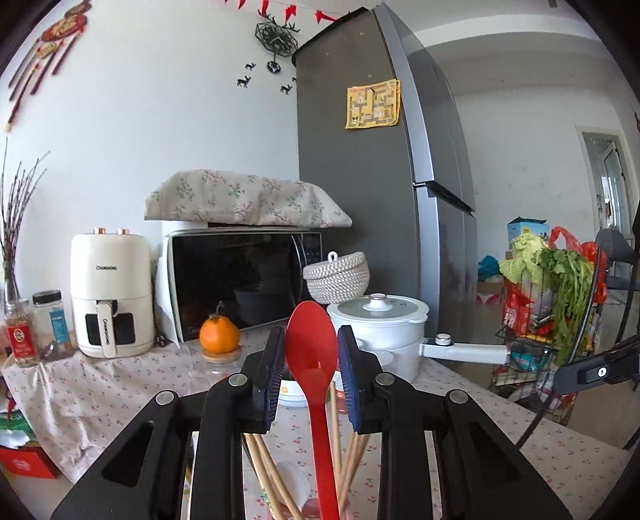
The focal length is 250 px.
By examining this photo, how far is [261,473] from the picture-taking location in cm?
14.6

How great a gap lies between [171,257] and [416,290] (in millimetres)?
700

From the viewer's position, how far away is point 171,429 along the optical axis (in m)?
0.055

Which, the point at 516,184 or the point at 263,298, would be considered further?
the point at 516,184

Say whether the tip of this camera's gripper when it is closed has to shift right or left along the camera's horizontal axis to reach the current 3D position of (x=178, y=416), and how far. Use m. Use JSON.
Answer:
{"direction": "left", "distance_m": 0.045}

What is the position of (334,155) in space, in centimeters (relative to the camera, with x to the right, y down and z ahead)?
(8.8, -46.7, 92.3)

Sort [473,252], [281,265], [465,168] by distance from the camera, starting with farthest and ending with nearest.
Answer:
[473,252] > [465,168] > [281,265]

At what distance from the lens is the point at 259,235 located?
0.622 metres

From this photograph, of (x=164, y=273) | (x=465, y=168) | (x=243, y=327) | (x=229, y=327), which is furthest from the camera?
(x=465, y=168)

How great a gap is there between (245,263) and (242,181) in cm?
20.5

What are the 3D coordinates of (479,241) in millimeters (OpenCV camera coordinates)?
(2082, -364, 2558)

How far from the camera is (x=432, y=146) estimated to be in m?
0.668

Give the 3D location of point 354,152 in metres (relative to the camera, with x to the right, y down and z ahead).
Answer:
(0.157, -0.448, 0.850)

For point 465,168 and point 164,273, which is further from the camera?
point 465,168

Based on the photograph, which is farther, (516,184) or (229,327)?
(516,184)

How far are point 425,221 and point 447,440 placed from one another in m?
0.740

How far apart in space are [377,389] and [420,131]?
82.4 centimetres

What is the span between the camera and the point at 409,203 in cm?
72.4

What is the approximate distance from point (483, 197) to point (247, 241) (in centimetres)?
314.4

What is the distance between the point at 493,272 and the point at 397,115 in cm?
239.3

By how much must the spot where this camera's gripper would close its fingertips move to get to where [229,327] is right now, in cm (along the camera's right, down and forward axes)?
(-16.0, 7.5, 31.4)

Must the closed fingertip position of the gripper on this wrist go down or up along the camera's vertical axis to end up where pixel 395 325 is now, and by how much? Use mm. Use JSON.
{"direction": "down", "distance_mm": 71}

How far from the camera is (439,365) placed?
0.565 m

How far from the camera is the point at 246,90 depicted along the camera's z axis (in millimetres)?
885

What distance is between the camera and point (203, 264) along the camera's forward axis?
0.524 m

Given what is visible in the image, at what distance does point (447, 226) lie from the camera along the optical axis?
0.754 metres

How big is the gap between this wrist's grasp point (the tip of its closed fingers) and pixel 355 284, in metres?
0.472
